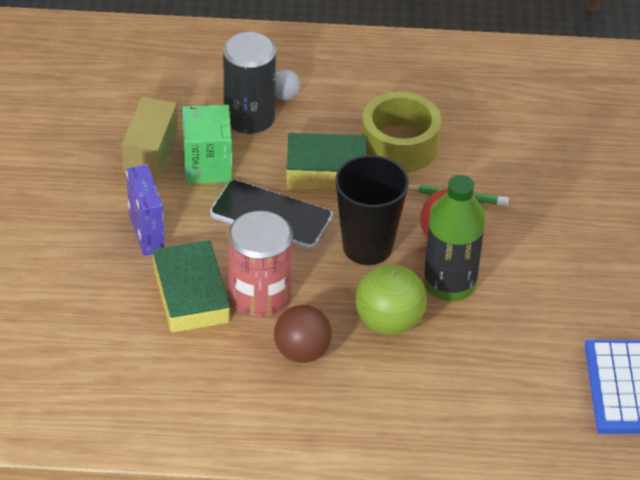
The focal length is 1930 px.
Prompt: Give me the range from the camera to the sponge @ [191, 286].
1. 9.30 meters
2. 2.26 meters
3. 3.62 meters
4. 5.80 meters
Response: 2

Prompt: Where along the depth axis is the block @ [150, 135], counting from the camera?
1. 4.70 meters
2. 2.40 meters
3. 9.18 meters
Response: 2

Prompt: Give me the range from the camera to point [148, 249].
1. 4.97 meters
2. 7.27 meters
3. 2.32 meters
4. 3.40 meters
Response: 3

Prompt: camera to the bottle @ [454, 242] distance pls
1. 2.22 meters
2. 1.05 meters
3. 4.69 meters
Response: 1

Prompt: What's the depth of point [371, 219] in this frame?
1. 2.26 meters
2. 0.75 meters
3. 1.30 meters
4. 0.43 meters
Response: 1

Prompt: Let me know the depth of point [78, 288].
1. 1.21 meters
2. 4.32 meters
3. 2.29 meters
4. 0.64 meters
Response: 3

Prompt: how far apart the block @ [150, 135] and the bottle @ [454, 242]
1. 0.43 meters
2. 0.30 meters
Response: 1

Prompt: Find the depth of point [148, 99].
1. 2.45 meters
2. 1.31 meters
Response: 1

